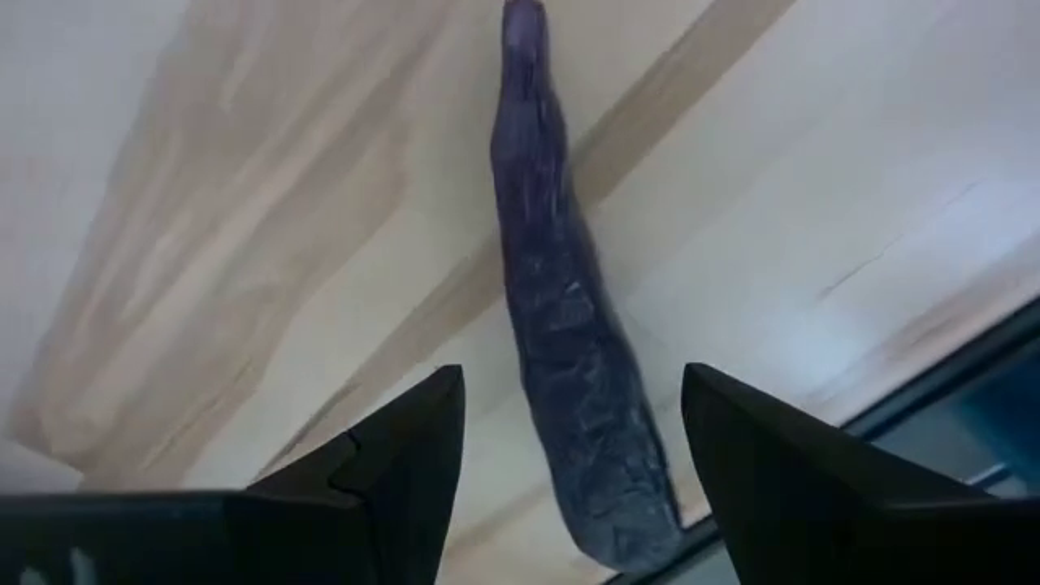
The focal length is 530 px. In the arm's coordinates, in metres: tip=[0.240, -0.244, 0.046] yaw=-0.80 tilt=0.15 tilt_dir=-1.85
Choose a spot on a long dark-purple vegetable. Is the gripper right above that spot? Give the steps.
Long dark-purple vegetable: at (563, 325)
Going straight down, the gripper lands at: (558, 328)
Offset right in the image ≈ 0.001 m
Offset up in the image ≈ 0.000 m
Image right, in the arm's axes = (cos(yaw), sin(yaw)) = (cos(-0.80), sin(-0.80)) = (0.697, -0.717)
Image up, in the arm's axes = (-sin(yaw), cos(yaw)) = (0.717, 0.697)
Move = offset right × image right + offset up × image up = 0.001 × (0.697, -0.717) + 0.000 × (0.717, 0.697) = (0.001, -0.001) m
New position = tip + move = (0.240, -0.244) + (0.001, -0.001) = (0.241, -0.245) m
Distance to move = √(0.001² + (-0.001)²) = 0.001 m
Lined up (within 0.02 m)? 0.001 < 0.02, so yes
